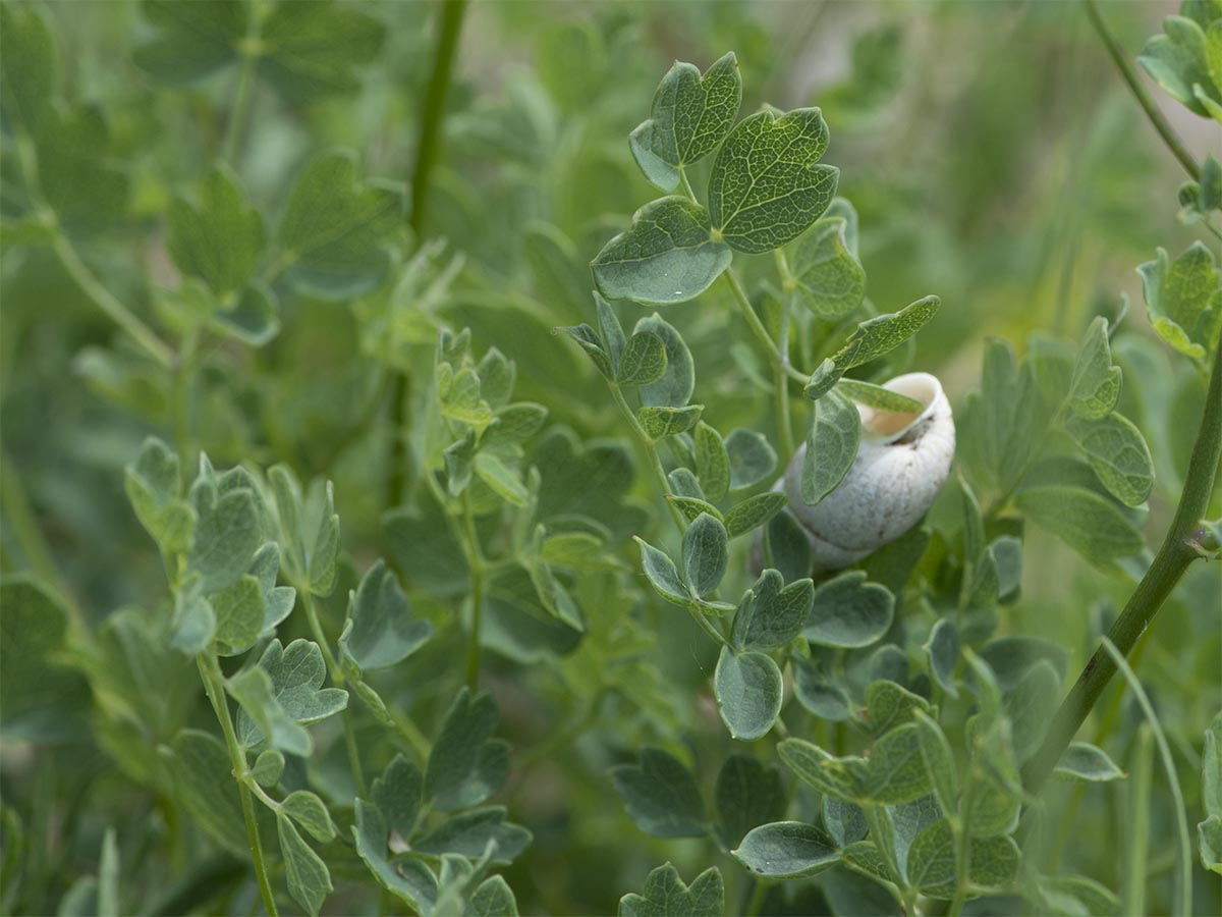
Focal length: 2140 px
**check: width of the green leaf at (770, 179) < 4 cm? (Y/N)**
Y

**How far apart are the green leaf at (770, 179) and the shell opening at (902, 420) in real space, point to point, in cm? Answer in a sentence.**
In the real scene, the green leaf at (770, 179) and the shell opening at (902, 420) are separated by 4.5 cm, point to point.

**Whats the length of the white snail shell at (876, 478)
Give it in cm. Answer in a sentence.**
Tip to tip, the white snail shell at (876, 478) measures about 3.2 cm.

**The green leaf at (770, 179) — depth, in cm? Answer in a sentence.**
The depth of the green leaf at (770, 179) is 25.4 cm.

